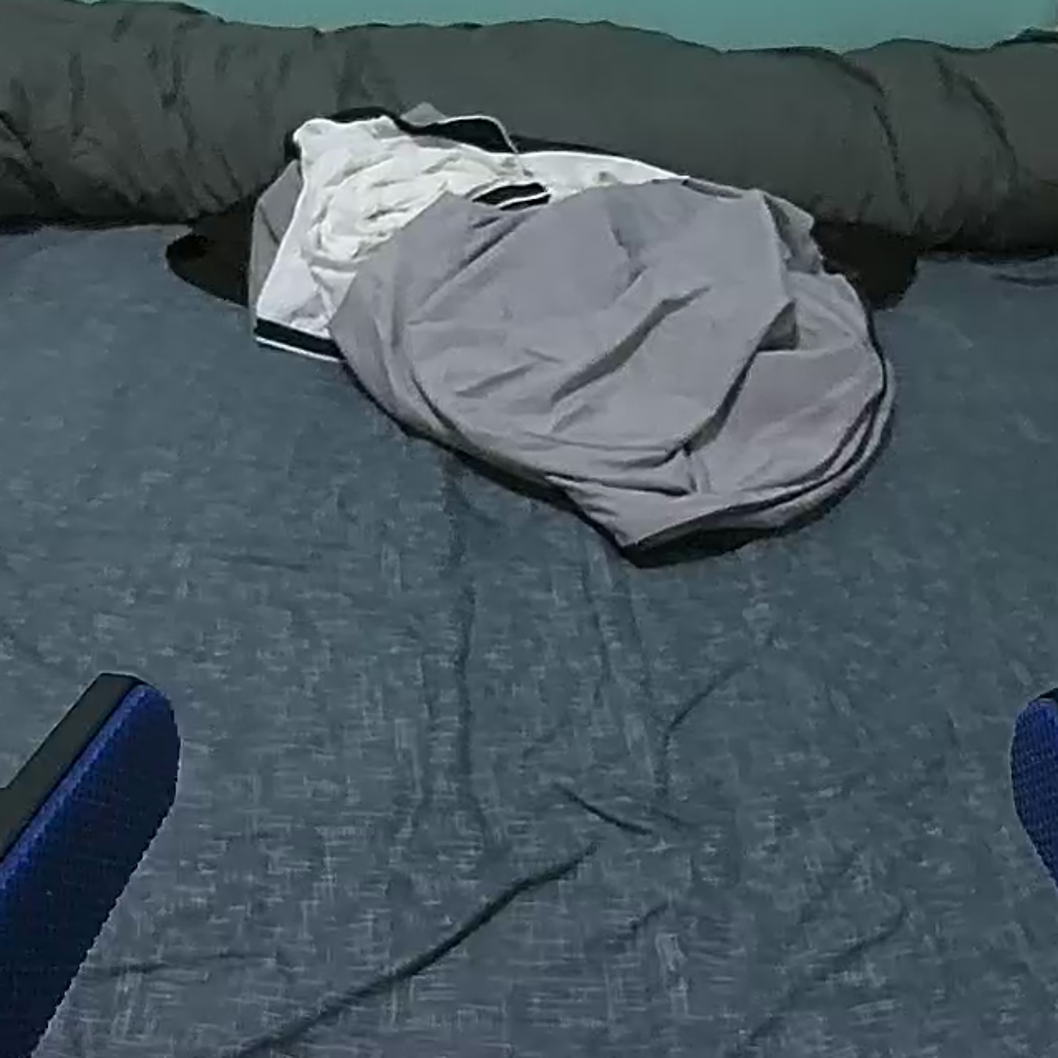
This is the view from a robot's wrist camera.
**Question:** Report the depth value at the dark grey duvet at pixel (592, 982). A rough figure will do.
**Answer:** 42 centimetres.

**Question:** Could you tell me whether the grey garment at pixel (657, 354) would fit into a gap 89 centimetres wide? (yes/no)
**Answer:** Yes.

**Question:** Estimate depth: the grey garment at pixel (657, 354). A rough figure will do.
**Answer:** 81 centimetres.

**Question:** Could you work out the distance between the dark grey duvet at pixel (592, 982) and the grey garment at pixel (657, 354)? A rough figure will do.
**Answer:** 50 centimetres.

